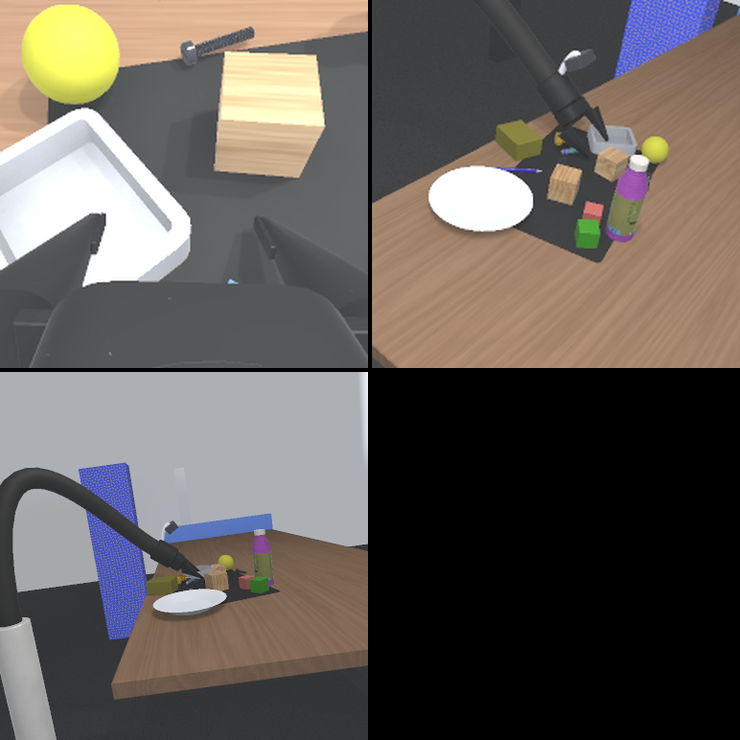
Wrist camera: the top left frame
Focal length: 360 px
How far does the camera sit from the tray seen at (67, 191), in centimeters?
The depth is 19.4 centimeters.

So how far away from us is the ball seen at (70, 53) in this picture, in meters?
Looks like 0.184 meters.

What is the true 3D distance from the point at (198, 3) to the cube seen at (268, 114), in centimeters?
It's about 16.0 centimeters.

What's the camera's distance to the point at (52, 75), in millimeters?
I'd estimate 188 millimeters.

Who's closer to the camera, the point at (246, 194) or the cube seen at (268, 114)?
Should be the cube seen at (268, 114).

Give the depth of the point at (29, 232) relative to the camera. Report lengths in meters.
Looks like 0.182 meters.

